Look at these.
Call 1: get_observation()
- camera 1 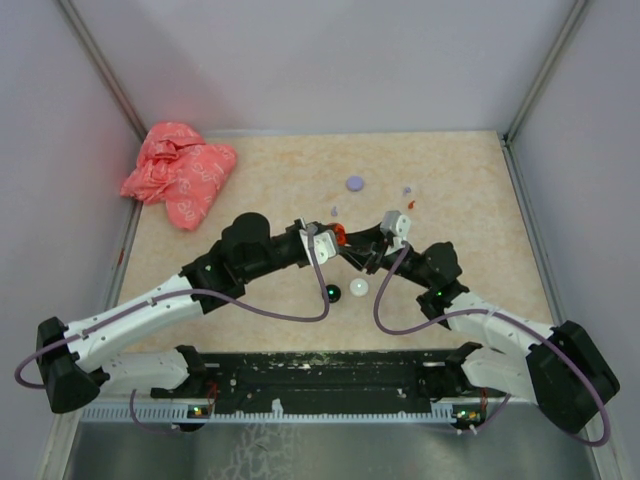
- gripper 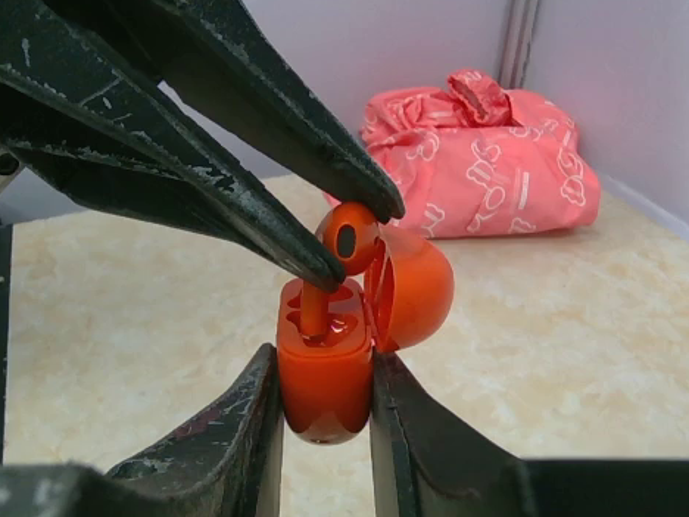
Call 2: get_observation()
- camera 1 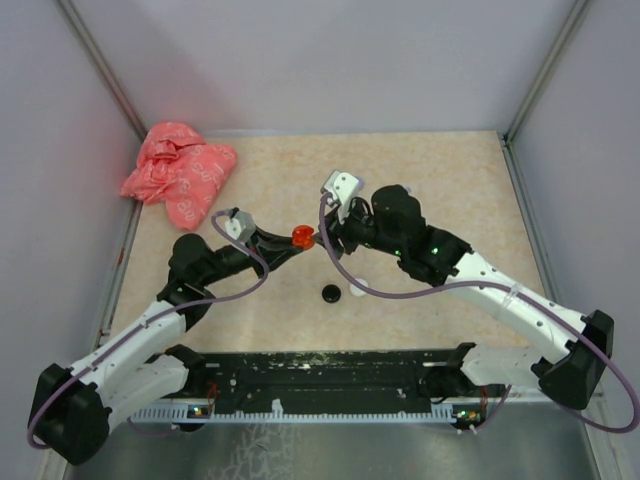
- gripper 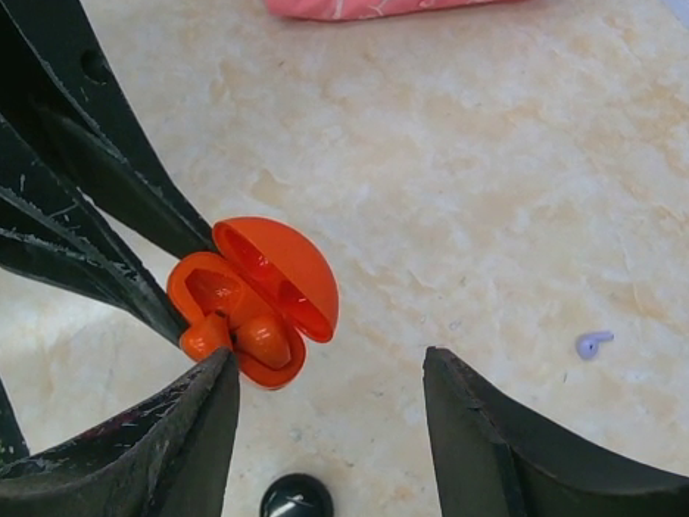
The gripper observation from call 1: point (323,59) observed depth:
774 mm
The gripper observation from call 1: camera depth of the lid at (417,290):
116 mm
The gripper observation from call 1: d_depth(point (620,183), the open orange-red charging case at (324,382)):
642 mm
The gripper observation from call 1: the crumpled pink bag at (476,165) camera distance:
622 mm
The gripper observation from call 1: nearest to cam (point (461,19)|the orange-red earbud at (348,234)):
The orange-red earbud at (348,234)
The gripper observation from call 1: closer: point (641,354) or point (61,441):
Point (61,441)
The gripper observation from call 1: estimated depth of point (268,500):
99 mm
